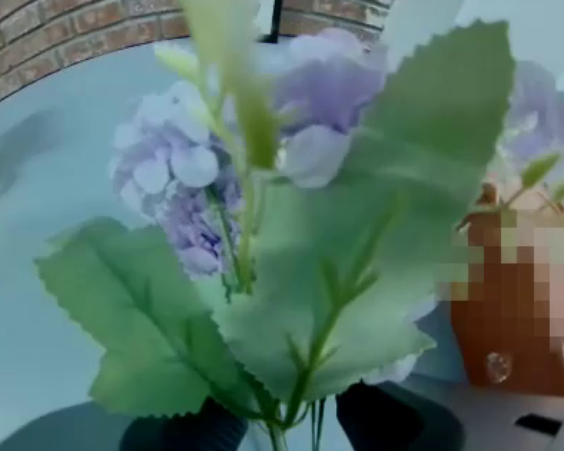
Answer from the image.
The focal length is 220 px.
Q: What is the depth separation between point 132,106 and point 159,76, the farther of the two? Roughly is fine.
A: roughly 0.05 metres
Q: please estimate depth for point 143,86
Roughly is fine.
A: roughly 0.24 metres
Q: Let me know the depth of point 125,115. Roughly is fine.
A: roughly 0.20 metres
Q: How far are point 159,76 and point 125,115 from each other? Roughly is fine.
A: roughly 0.10 metres
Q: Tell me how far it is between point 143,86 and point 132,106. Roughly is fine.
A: roughly 0.06 metres
